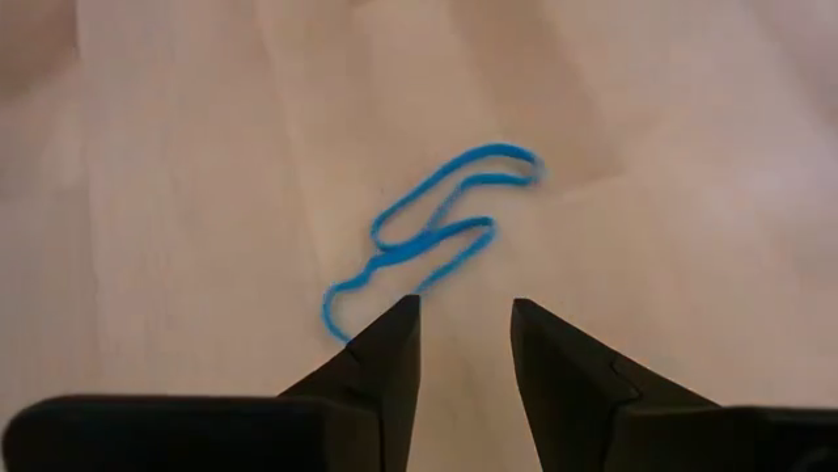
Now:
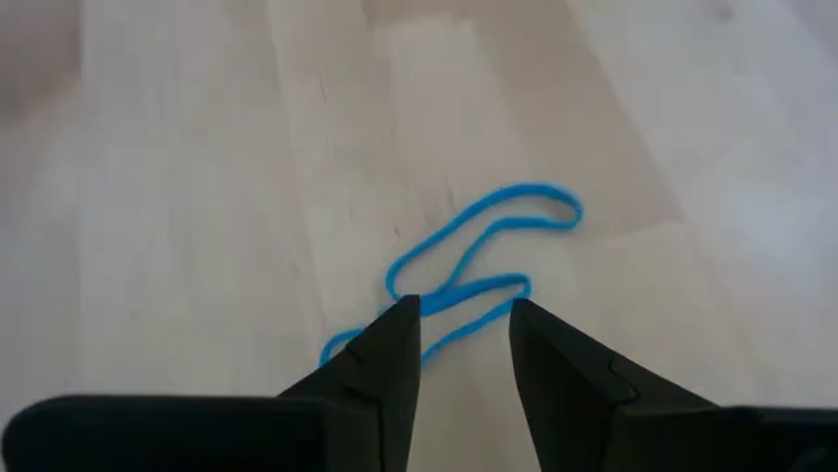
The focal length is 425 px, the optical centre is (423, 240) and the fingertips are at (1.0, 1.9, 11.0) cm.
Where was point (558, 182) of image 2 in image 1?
[521, 143]
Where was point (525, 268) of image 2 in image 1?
[493, 214]
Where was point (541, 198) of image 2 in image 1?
[507, 158]
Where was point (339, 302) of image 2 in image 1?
[330, 250]
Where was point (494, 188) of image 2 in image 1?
[465, 148]
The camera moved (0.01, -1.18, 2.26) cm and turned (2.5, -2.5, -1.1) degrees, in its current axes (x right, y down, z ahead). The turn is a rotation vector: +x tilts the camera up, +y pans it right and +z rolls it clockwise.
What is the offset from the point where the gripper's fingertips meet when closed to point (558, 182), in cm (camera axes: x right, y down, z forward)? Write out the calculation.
Same point in image 1: (521, 143)
Lens distortion: small
Corrected for the turn = (521, 143) rotated by (-2.5, 2.5, 1.1) degrees = (541, 163)
Parallax in y = 163 - 182 = -19 px
Pixels from centre = 163 - 240 = -77 px
Depth = (focal length * move down - pixels from centre * move ahead) / parallax = (425 * (-1.18) - (-77) * 2.26) / (-19) = (-501.5 - (-174.02)) / (-19) = -327.48 / (-19) = 17.2 cm
Right of the camera = (x - centre x) * depth / focal length = (558 - 423) * 17.2 / 425 = 5.5 cm
Down from the camera = (y - centre y) * depth / focal length = (182 - 240) * 17.2 / 425 = -2.3 cm
From the fingertips = (right, down, depth) - fingertips = (5.5, -2.3, 17.2) - (1.0, 1.9, 11.0) = (4.5, -4.2, 6.2) cm
Between the fingers? no
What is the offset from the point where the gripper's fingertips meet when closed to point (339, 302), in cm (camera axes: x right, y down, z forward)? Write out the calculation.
Same point in image 1: (330, 250)
Lens distortion: small
Corrected for the turn = (330, 250) rotated by (-2.5, 2.5, 1.1) degrees = (349, 267)
Parallax in y = 267 - 302 = -35 px
Pixels from centre = 267 - 240 = 27 px
Depth = (focal length * move down - pixels from centre * move ahead) / parallax = (425 * (-1.18) - 27 * 2.26) / (-35) = (-501.5 - 61.02) / (-35) = -562.52 / (-35) = 16.1 cm
Right of the camera = (x - centre x) * depth / focal length = (339 - 423) * 16.1 / 425 = -3.2 cm
Down from the camera = (y - centre y) * depth / focal length = (302 - 240) * 16.1 / 425 = 2.3 cm
From the fingertips = (right, down, depth) - fingertips = (-3.2, 2.3, 16.1) - (1.0, 1.9, 11.0) = (-4.2, 0.4, 5.1) cm
Between the fingers? no
